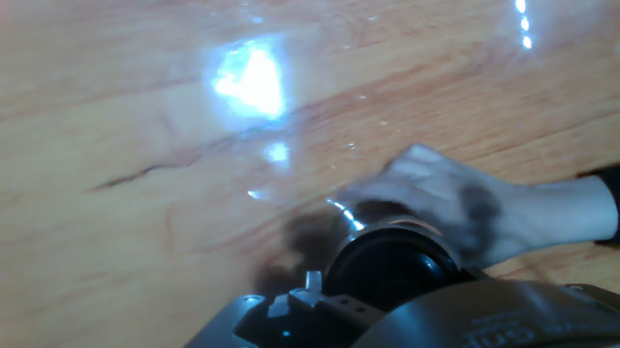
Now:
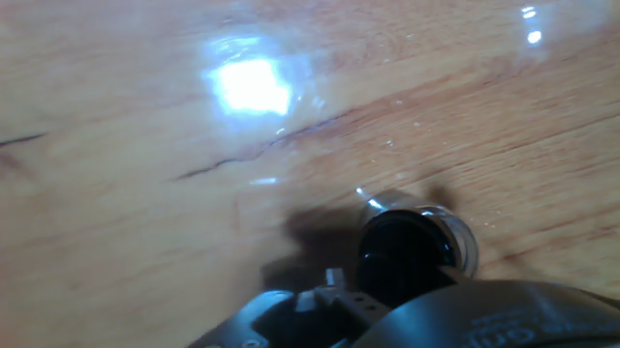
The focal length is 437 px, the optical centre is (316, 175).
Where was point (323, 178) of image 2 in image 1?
[273, 187]
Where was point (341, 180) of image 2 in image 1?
[296, 189]
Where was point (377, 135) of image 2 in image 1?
[337, 136]
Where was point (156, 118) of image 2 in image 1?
[70, 117]
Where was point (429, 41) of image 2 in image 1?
[397, 24]
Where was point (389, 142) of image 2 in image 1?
[352, 144]
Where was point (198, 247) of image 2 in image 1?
[123, 271]
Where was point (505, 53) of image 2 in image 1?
[486, 39]
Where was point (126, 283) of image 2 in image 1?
[38, 314]
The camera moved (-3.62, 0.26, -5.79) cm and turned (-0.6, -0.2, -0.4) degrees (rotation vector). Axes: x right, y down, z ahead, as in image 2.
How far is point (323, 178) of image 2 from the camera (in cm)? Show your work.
Same point in image 1: (273, 187)
Lens distortion: small
Corrected for the turn = (273, 187) rotated by (0.6, 0.2, 0.4) degrees = (274, 182)
Disparity in x = 274 − 323 = -49 px
Pixels from centre = 274 − 316 = -42 px
Depth = (focal length × move right − pixels from centre × move ahead) ÷ disparity = (437 × (-3.62) − (-42) × (-5.79)) ÷ (-49) = (-1581.94 − 243.18) ÷ (-49) = -1825.12 ÷ (-49) = 37.2 cm
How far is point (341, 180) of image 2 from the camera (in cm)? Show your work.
Same point in image 1: (296, 189)
Lens distortion: small
Corrected for the turn = (296, 189) rotated by (0.6, 0.2, 0.4) degrees = (297, 184)
Disparity in x = 297 − 341 = -44 px
Pixels from centre = 297 − 316 = -19 px
Depth = (focal length × move right − pixels from centre × move ahead) ÷ disparity = (437 × (-3.62) − (-19) × (-5.79)) ÷ (-44) = (-1581.94 − 110.01) ÷ (-44) = -1691.95 ÷ (-44) = 38.5 cm
